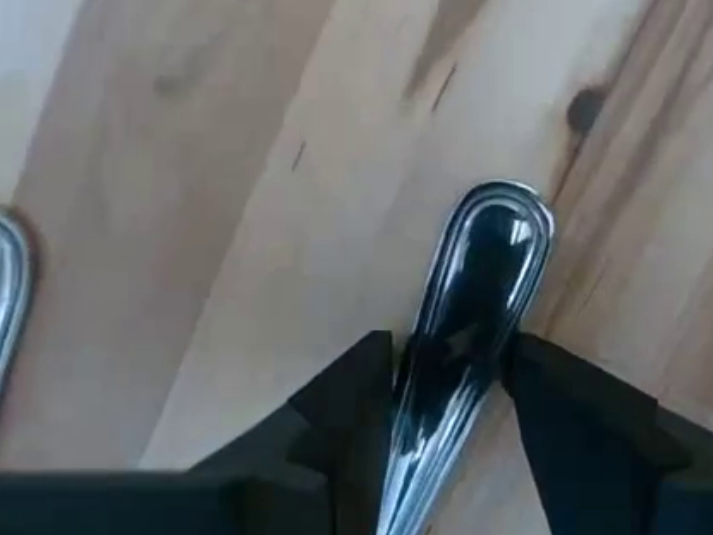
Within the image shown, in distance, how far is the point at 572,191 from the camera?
3.96 inches

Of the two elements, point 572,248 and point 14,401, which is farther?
point 14,401

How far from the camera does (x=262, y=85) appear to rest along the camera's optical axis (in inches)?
4.24

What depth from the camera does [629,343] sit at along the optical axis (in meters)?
0.10

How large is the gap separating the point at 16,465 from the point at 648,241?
139 mm

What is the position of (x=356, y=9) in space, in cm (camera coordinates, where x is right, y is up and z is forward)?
(0.0, 4.8, 10.3)

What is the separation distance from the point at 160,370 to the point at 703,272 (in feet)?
0.36

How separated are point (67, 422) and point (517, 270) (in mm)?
99

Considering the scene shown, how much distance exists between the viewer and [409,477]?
0.11m

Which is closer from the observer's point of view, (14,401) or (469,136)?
(469,136)

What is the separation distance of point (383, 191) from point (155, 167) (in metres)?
0.04

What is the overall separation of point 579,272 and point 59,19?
0.364 feet

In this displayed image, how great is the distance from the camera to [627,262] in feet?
0.33

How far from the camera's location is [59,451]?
0.12 meters

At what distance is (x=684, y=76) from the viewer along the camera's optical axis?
3.74 inches

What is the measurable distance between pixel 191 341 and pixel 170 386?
0.42 inches

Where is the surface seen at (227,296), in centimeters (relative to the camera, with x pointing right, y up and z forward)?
(-2.5, -0.6, 11.4)

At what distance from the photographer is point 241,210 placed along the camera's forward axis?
112mm

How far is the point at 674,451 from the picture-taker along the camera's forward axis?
0.193ft

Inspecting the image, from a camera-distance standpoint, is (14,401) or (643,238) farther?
(14,401)

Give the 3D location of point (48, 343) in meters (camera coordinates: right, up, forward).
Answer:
(-0.064, -0.016, 0.122)
